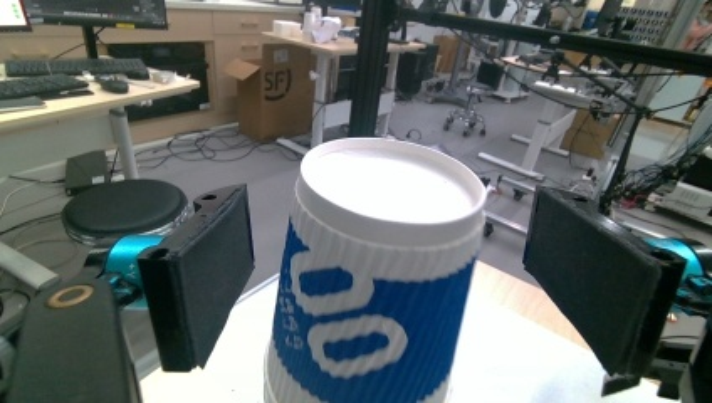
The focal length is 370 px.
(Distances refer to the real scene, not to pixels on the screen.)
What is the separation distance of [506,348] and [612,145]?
1.557 metres

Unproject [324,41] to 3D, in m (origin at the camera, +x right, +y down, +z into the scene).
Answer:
(-0.183, -0.937, 2.127)

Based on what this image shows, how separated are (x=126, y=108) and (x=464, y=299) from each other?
8.666ft

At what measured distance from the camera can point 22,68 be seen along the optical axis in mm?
1262

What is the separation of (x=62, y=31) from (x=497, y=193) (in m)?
2.540

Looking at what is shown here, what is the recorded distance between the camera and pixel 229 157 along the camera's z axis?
2.364 meters

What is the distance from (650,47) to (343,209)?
3.440ft

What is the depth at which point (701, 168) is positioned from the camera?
7.268 feet

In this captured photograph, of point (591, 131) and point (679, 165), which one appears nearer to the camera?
point (679, 165)

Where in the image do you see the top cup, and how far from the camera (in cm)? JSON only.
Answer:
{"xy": [382, 277], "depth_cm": 9.5}

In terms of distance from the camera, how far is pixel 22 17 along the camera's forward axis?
1.173 m

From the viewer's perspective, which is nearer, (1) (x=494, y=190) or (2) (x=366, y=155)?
(2) (x=366, y=155)

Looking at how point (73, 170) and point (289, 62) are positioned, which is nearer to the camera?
point (73, 170)

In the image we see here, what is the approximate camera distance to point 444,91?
14.840 ft

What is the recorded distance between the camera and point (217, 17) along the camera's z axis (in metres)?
2.428

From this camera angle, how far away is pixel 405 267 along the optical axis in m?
0.094

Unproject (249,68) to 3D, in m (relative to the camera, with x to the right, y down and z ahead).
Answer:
(-0.687, -0.856, 2.336)

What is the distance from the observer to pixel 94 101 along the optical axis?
1.132m
